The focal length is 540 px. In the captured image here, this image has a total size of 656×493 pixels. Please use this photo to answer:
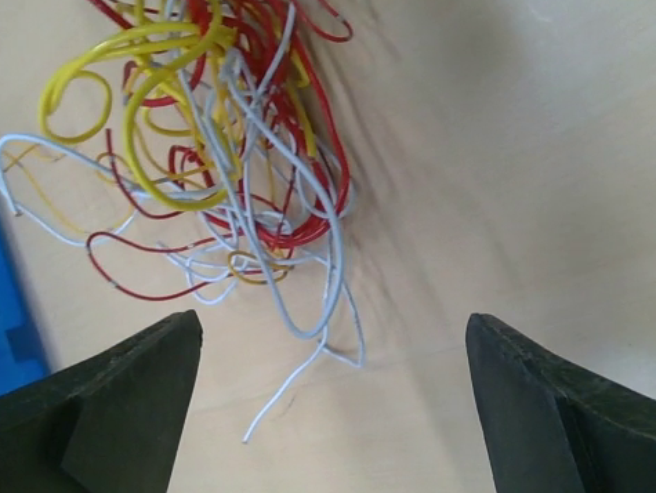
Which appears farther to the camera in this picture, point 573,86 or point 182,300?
point 182,300

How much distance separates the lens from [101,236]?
299mm

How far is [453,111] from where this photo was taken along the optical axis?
176mm

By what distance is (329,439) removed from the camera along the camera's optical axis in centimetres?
23.7

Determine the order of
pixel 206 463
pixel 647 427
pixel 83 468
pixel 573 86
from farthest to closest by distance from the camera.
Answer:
pixel 206 463 → pixel 573 86 → pixel 83 468 → pixel 647 427

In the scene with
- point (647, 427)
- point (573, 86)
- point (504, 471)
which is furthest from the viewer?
point (573, 86)

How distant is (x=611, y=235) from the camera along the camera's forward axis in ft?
0.514

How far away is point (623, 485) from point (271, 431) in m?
0.212

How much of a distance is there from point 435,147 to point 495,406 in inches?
3.61

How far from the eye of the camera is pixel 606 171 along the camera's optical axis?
0.505 feet

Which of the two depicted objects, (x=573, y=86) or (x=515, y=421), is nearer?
(x=515, y=421)

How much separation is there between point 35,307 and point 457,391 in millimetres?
287

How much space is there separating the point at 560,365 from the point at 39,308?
34.2 cm

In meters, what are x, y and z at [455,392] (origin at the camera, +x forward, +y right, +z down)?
(0.197, 0.047, 0.054)

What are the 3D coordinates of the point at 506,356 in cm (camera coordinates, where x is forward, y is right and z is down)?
(11.4, 3.8, 2.4)

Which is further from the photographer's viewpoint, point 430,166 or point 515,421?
point 430,166

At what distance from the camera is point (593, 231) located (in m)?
0.159

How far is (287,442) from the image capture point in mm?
252

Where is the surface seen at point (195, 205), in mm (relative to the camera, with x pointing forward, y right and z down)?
(175, -42, -13)

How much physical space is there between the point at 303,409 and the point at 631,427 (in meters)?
0.187

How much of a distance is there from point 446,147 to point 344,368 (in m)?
0.100

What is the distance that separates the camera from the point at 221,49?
0.564 feet

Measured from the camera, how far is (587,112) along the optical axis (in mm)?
154
